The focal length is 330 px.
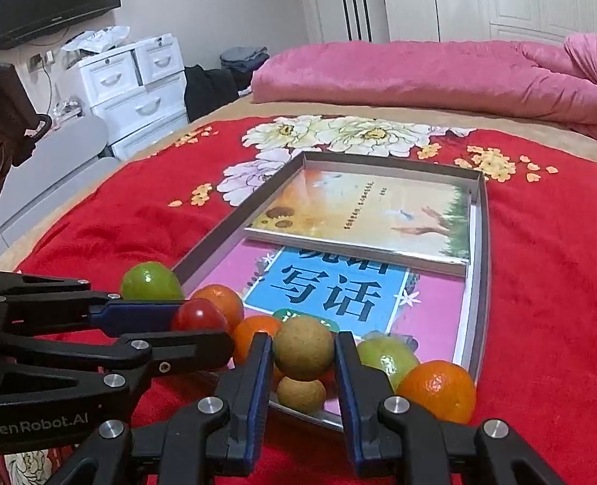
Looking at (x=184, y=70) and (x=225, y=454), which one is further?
(x=184, y=70)

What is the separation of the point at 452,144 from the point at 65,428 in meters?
0.492

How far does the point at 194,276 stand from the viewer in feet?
0.880

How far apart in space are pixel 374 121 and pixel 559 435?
0.509m

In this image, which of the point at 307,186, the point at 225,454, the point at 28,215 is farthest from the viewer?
the point at 28,215

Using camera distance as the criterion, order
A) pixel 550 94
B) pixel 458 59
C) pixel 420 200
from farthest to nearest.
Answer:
pixel 458 59 → pixel 550 94 → pixel 420 200

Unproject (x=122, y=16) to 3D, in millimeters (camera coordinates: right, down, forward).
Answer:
(-994, -1282, 1336)

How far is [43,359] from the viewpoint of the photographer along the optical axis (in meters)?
0.081

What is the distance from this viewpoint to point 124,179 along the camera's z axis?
1.613 ft

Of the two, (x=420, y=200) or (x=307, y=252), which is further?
(x=420, y=200)

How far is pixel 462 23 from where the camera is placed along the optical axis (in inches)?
71.95

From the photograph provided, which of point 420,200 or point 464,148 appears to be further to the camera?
point 464,148

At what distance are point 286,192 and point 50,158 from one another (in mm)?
1096

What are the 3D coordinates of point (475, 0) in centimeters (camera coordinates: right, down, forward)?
(126.5, -178.7, 165.1)

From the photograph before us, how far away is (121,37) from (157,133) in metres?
0.515

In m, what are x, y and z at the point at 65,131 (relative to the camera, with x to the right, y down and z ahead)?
(-0.877, -0.428, 0.964)

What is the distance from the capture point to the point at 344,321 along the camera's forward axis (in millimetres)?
220

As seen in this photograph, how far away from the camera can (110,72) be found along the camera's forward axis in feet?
3.632

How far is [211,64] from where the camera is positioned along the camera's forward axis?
2045mm

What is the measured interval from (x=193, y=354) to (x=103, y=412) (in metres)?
0.052

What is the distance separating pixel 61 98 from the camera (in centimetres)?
110.9

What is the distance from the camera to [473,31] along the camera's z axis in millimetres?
1822

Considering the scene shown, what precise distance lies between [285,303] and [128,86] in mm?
1429
